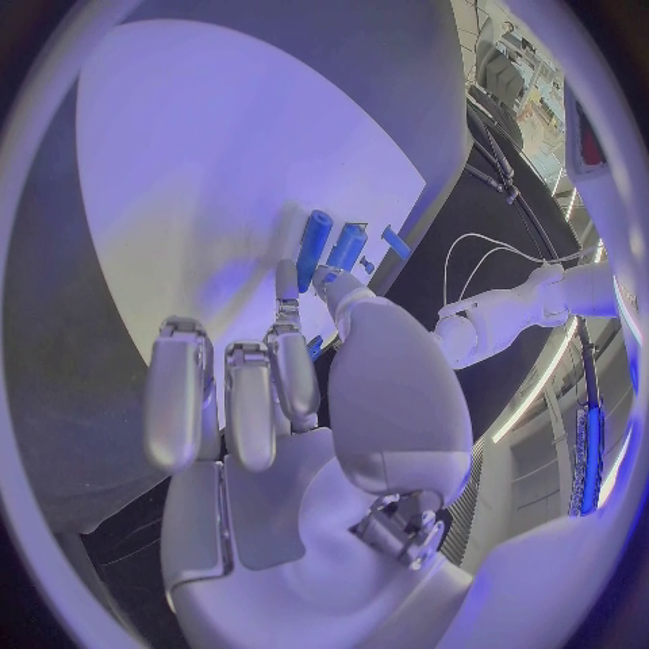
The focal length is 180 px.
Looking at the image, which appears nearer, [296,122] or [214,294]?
[296,122]

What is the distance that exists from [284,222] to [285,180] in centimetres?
2.5

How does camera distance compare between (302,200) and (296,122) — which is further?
(302,200)

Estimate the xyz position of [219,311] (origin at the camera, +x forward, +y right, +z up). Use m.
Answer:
(0.123, -0.072, 0.007)

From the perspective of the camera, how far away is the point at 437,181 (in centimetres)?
30.2

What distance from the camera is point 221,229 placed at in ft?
0.279

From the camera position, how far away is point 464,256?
21.36 inches

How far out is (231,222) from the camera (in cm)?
8.8

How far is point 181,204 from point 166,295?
0.141 feet

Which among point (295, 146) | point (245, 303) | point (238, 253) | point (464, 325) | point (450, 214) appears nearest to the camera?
point (295, 146)

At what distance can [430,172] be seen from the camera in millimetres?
245

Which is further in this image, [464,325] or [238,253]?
[464,325]

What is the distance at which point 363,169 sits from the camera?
0.440 feet

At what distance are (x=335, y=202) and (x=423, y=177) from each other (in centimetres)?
22.4

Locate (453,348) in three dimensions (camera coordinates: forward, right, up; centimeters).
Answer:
(29.5, 26.5, -3.8)

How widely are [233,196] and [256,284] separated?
2.50 inches

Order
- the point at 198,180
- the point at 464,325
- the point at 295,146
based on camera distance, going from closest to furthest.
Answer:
the point at 198,180
the point at 295,146
the point at 464,325

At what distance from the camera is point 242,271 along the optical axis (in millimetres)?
117

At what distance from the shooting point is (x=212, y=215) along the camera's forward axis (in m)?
0.077

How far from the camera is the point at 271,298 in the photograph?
0.532ft

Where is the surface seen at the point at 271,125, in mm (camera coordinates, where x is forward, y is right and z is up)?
(66, -23, 77)

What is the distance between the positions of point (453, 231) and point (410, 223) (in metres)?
0.381

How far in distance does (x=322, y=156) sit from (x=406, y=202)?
213 millimetres
